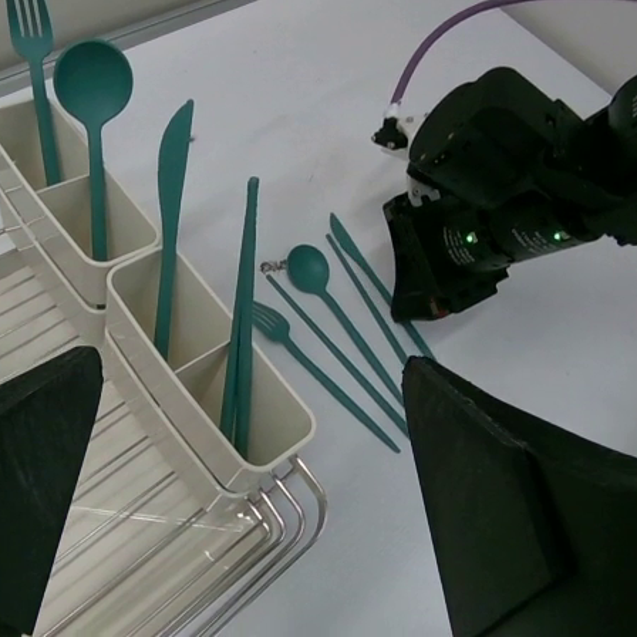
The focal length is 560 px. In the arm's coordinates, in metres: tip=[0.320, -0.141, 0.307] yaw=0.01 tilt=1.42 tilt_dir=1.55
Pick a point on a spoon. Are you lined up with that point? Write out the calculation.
Spoon: pixel (93, 74)
Where the gripper would land if lowered vertically: (199, 526)
Offset right in the picture ≈ -0.080 m
Offset up in the picture ≈ 0.193 m
Picture right, in the arm's axes = (cos(yaw), sin(yaw)) = (cos(0.01), sin(0.01)) = (1.000, 0.010)
Picture up, in the arm's axes = (-sin(yaw), cos(yaw)) = (-0.010, 1.000)
Move = offset right × picture right + offset up × picture up = -0.080 × (1.000, 0.010) + 0.193 × (-0.010, 1.000) = (-0.082, 0.192) m
Target = tip + move = (0.320, -0.141) + (-0.082, 0.192) = (0.238, 0.051) m
Distance to move = √((-0.082)² + 0.192²) = 0.209 m
Lined up (within 0.02 m)? 0.209 ≥ 0.02, so no
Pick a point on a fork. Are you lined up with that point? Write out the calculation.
Fork: pixel (30, 19)
Where the gripper would land if lowered vertically: (199, 526)
Offset right in the picture ≈ -0.123 m
Offset up in the picture ≈ 0.236 m
Picture right, in the arm's axes = (cos(yaw), sin(yaw)) = (cos(0.01), sin(0.01)) = (1.000, 0.010)
Picture up, in the arm's axes = (-sin(yaw), cos(yaw)) = (-0.010, 1.000)
Move = offset right × picture right + offset up × picture up = -0.123 × (1.000, 0.010) + 0.236 × (-0.010, 1.000) = (-0.125, 0.235) m
Target = tip + move = (0.320, -0.141) + (-0.125, 0.235) = (0.195, 0.094) m
Distance to move = √((-0.125)² + 0.235²) = 0.266 m
Lined up (within 0.02 m)? 0.266 ≥ 0.02, so no
